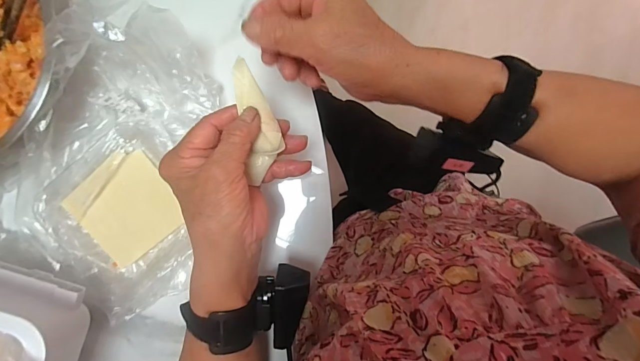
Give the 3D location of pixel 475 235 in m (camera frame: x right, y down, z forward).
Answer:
(0.115, 0.040, 0.261)

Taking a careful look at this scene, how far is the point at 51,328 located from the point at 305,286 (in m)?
0.208

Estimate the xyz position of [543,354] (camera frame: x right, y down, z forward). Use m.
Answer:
(0.108, 0.083, 0.170)

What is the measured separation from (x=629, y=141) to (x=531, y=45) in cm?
104.2

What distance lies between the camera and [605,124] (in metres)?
0.223

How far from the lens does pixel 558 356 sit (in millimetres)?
165

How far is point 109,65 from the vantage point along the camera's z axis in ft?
1.144

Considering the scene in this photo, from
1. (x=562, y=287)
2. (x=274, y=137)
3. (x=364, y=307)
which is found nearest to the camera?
(x=562, y=287)

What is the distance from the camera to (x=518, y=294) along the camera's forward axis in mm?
205

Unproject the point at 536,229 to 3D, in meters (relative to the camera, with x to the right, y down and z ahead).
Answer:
(0.167, 0.037, 0.271)

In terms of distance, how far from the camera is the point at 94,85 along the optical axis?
0.355 metres

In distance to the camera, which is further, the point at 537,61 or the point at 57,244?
the point at 537,61

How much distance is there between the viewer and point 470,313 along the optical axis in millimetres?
200

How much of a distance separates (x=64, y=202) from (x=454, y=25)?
3.619 feet

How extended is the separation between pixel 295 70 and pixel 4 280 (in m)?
0.297

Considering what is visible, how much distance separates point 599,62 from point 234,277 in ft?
4.307

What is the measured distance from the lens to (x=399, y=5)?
1.060 meters

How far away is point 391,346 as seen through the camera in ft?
0.703

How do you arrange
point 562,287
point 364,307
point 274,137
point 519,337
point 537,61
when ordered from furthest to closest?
point 537,61
point 274,137
point 364,307
point 562,287
point 519,337

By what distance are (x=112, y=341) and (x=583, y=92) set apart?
45.8 centimetres

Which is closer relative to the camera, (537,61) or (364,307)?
(364,307)

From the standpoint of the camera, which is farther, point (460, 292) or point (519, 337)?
point (460, 292)

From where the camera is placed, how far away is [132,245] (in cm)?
35.1
